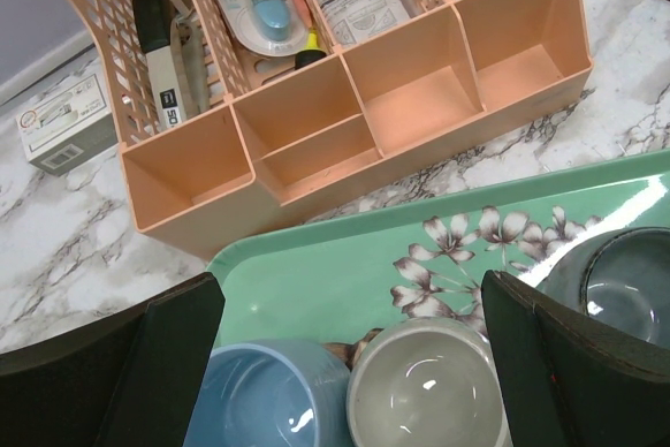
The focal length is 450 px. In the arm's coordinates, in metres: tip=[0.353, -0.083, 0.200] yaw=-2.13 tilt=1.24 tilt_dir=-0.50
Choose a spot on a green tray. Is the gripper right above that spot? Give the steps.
Green tray: at (330, 280)
Going straight down, the gripper lands at: (390, 325)
Gap right in the image ≈ -0.054 m
Gap up in the image ≈ 0.047 m
Image right, in the arm's axes = (cos(yaw), sin(yaw)) = (cos(-2.13), sin(-2.13)) = (-0.531, -0.848)
Image up, in the arm's axes = (-sin(yaw), cos(yaw)) = (0.848, -0.531)
Move = gap right · image right + gap up · image up = -0.054 · (-0.531, -0.848) + 0.047 · (0.848, -0.531) = (0.069, 0.021) m
New position = tip + move = (0.353, -0.083) + (0.069, 0.021) = (0.422, -0.062) m
Length of the move = √(0.069² + 0.021²) = 0.072 m
Lined up (within 0.02 m)? 0.072 ≥ 0.02, so no
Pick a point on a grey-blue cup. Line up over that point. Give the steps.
Grey-blue cup: at (267, 433)
Going straight down, the gripper lands at: (390, 325)
Gap right in the image ≈ -0.097 m
Gap up in the image ≈ -0.060 m
Image right, in the arm's axes = (cos(yaw), sin(yaw)) = (cos(-2.13), sin(-2.13)) = (-0.531, -0.848)
Image up, in the arm's axes = (-sin(yaw), cos(yaw)) = (0.848, -0.531)
Move = gap right · image right + gap up · image up = -0.097 · (-0.531, -0.848) + (-0.060) · (0.848, -0.531) = (0.001, 0.114) m
New position = tip + move = (0.353, -0.083) + (0.001, 0.114) = (0.354, 0.031) m
Length of the move = √(0.001² + 0.114²) = 0.114 m
Already lined up (within 0.02 m)? 0.114 ≥ 0.02, so no
